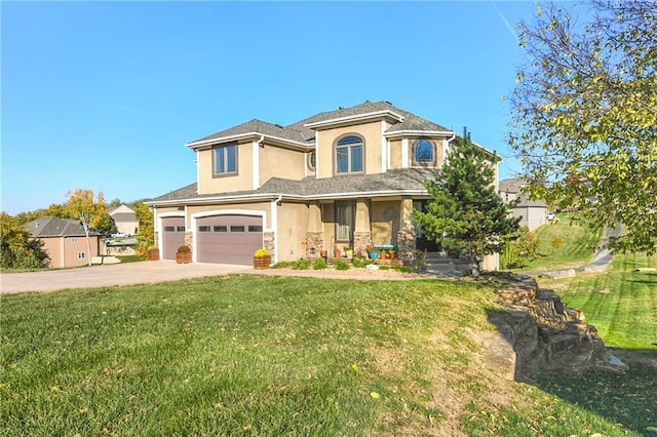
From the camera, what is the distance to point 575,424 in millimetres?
4293

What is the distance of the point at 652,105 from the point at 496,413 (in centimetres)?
462

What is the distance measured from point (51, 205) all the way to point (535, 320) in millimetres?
68033

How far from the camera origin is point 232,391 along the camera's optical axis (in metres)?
3.97

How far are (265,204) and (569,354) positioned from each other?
12.4 m

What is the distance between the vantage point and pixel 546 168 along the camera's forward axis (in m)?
6.82

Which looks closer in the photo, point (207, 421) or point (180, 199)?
point (207, 421)

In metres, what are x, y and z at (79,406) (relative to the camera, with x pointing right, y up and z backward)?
(-2.34, -1.77, -3.47)

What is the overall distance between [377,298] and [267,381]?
5.01 m

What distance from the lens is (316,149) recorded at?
19.2m

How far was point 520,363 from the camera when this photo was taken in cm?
788

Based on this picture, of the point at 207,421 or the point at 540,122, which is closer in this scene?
the point at 207,421

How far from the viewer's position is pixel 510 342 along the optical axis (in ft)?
25.3

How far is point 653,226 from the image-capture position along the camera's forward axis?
613 centimetres

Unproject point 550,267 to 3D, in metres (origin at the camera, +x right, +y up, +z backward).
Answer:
(15.73, -3.45, -26.16)

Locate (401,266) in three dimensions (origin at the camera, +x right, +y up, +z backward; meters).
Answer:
(2.93, -1.90, -14.73)

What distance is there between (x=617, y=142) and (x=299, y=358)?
19.3 ft

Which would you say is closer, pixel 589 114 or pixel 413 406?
pixel 413 406

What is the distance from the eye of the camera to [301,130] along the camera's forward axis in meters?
22.3

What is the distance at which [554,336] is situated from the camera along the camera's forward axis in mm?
9609

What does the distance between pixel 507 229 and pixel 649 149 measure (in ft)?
22.3

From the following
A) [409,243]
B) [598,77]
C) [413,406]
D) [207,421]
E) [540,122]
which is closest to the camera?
[207,421]

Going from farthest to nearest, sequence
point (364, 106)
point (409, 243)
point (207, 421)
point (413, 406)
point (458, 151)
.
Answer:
point (364, 106)
point (409, 243)
point (458, 151)
point (413, 406)
point (207, 421)
